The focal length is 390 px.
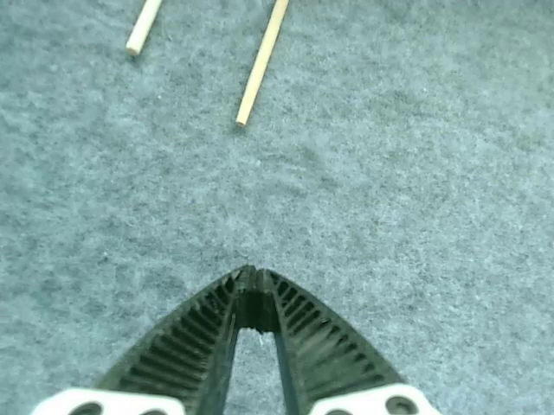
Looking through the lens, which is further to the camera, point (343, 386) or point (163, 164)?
point (163, 164)

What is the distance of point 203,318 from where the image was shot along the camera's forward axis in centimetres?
10.1

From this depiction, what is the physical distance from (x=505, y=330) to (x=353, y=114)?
0.143 metres

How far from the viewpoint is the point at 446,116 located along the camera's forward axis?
240 mm

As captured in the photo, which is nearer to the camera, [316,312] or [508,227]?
[316,312]

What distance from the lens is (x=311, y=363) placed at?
8.8 cm

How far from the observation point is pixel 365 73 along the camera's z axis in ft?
0.784

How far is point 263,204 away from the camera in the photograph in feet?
0.670

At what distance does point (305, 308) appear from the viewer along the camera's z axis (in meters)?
0.105

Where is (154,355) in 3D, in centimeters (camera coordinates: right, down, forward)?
(-2.7, 3.4, 8.8)

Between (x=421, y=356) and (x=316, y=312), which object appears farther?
(x=421, y=356)

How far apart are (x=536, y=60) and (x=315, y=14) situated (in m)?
0.154

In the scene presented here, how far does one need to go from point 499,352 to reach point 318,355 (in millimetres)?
159

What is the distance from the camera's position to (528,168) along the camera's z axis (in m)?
0.240

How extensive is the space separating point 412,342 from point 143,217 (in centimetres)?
15.0

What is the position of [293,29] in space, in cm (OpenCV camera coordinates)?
(1.1, -10.6, 23.9)

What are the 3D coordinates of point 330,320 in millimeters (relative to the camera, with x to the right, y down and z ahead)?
(14, 30, 100)

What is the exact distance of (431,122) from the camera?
0.778 feet

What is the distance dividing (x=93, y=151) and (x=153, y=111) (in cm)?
3.7

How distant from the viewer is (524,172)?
238 millimetres

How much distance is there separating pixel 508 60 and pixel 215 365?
0.274 m
